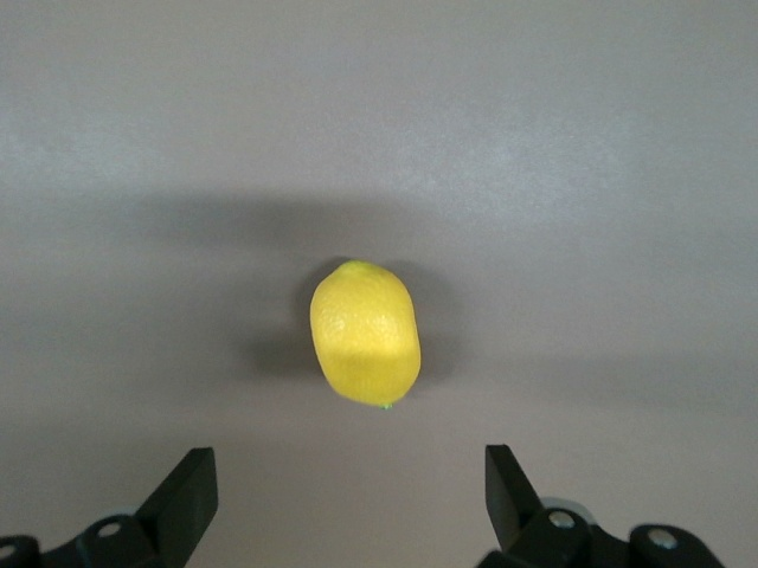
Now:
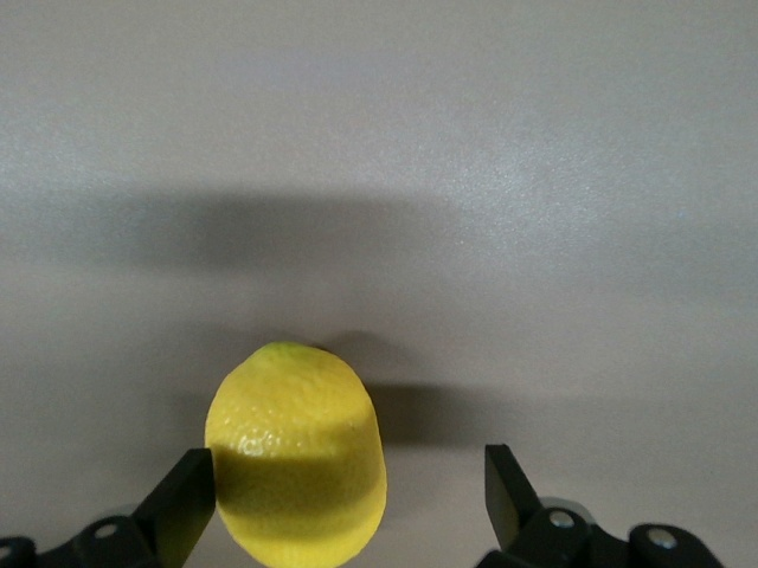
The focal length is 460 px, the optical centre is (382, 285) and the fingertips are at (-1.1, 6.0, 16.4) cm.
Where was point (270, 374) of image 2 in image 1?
[353, 278]
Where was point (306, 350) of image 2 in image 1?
[373, 266]
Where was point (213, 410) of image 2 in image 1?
[315, 299]
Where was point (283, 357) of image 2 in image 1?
[360, 268]
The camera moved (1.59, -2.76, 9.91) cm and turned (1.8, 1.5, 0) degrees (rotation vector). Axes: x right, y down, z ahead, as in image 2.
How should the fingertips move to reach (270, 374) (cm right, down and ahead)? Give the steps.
Same point in image 1: (353, 278)
Lens distortion: small
Corrected for the turn = (353, 278) rotated by (-1.8, -1.5, 0) degrees = (341, 292)
Disparity in y = 292 − 374 = -82 px
Pixels from centre = 292 − 285 = 7 px
Depth = (focal length × move down − pixels from centre × move ahead) ÷ disparity = (460 × (-2.76) − 7 × 9.91) ÷ (-82) = (-1269.6 − 69.37) ÷ (-82) = -1338.97 ÷ (-82) = 16.3 cm
Right of the camera = (x − centre x) × depth ÷ focal length = (270 − 382) × 16.3 ÷ 460 = -4.0 cm
Down from the camera = (y − centre y) × depth ÷ focal length = (374 − 285) × 16.3 ÷ 460 = 3.2 cm
Offset = (right, down, depth) − fingertips = (-4.0, 3.2, 16.3) − (-1.1, 6.0, 16.4) = (-2.9, -2.8, -0.1) cm
Between the fingers? no
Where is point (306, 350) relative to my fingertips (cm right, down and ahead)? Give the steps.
Same point in image 1: (373, 266)
Lens distortion: small
Corrected for the turn = (373, 266) rotated by (-1.8, -1.5, 0) degrees = (361, 280)
Disparity in y = 280 − 350 = -70 px
Pixels from centre = 280 − 285 = -5 px
Depth = (focal length × move down − pixels from centre × move ahead) ÷ disparity = (460 × (-2.76) − (-5) × 9.91) ÷ (-70) = (-1269.6 − (-49.55)) ÷ (-70) = -1220.05 ÷ (-70) = 17.4 cm
Right of the camera = (x − centre x) × depth ÷ focal length = (306 − 382) × 17.4 ÷ 460 = -2.9 cm
Down from the camera = (y − centre y) × depth ÷ focal length = (350 − 285) × 17.4 ÷ 460 = 2.5 cm
Offset = (right, down, depth) − fingertips = (-2.9, 2.5, 17.4) − (-1.1, 6.0, 16.4) = (-1.8, -3.5, 1.0) cm
Between the fingers? no
